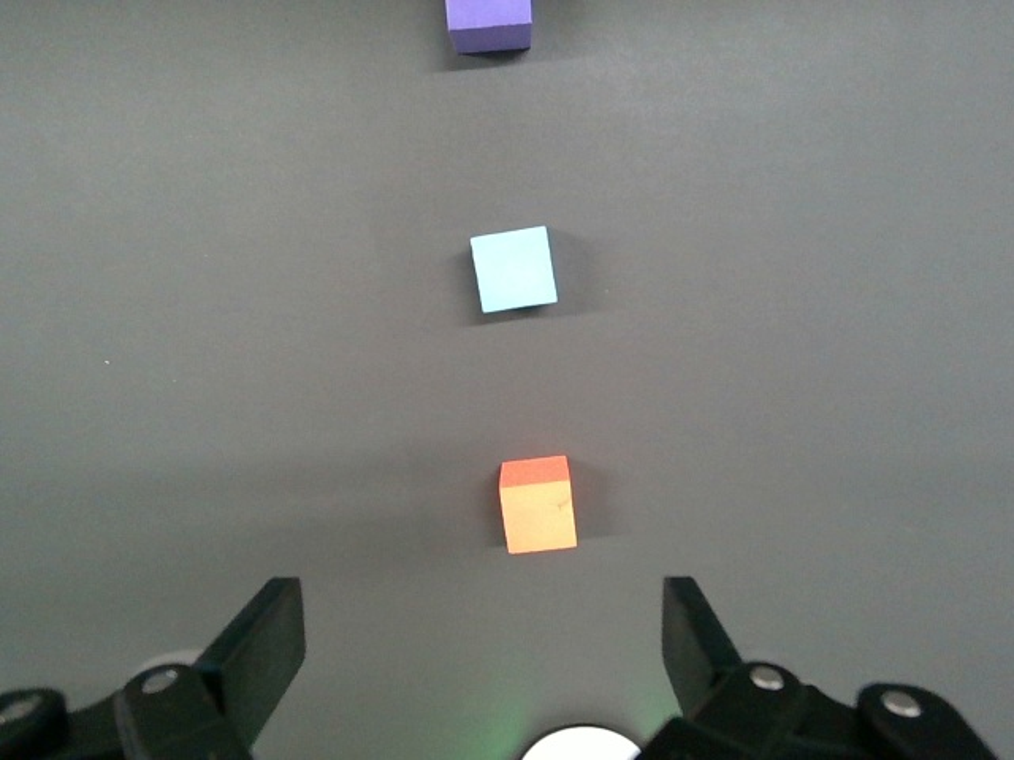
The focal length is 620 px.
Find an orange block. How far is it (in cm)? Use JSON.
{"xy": [536, 505], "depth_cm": 52.1}
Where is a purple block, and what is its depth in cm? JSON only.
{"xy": [488, 24], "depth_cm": 43.5}
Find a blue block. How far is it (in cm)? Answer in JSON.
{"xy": [512, 266], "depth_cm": 47.1}
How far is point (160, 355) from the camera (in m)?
0.563
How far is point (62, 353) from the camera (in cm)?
56.5
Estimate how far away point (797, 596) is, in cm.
59.9
